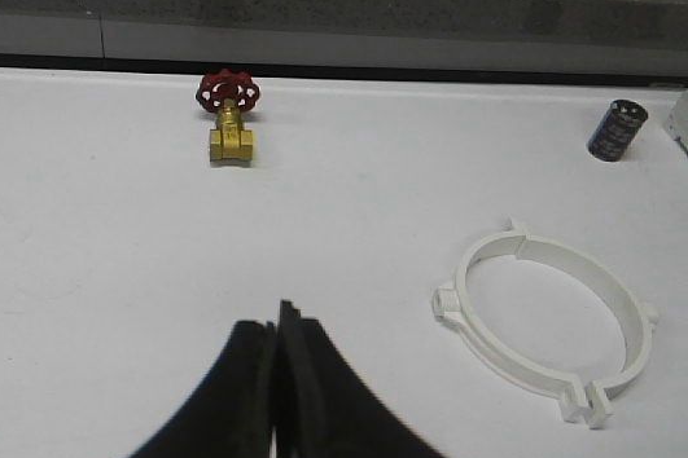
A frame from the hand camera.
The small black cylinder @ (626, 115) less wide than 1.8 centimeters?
no
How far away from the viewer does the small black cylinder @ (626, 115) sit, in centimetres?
51.8 centimeters
